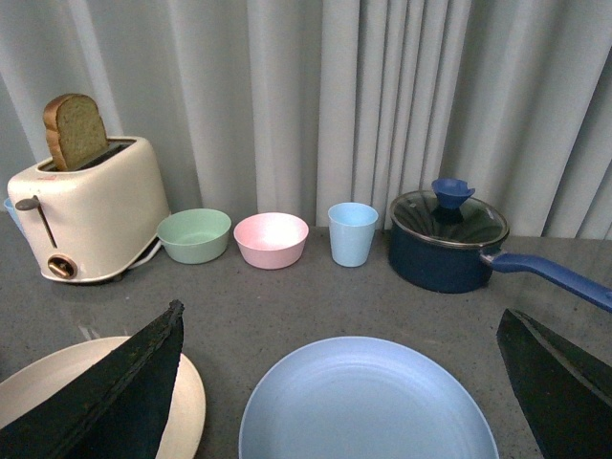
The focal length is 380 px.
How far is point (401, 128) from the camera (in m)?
0.59
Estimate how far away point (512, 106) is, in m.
0.57
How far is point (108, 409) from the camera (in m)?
0.07
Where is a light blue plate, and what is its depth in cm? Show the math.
Position in the image: (367, 406)
Opposite edges: (250, 397), (472, 397)
Span in the image = 472 - 250 = 222 px
Actual span ≈ 21.4 cm
Distance from the camera = focal length × actual span / span in the image = 380 × 21.4 / 222 = 36.6 cm
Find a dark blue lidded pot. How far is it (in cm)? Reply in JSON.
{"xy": [449, 240], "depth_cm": 50.4}
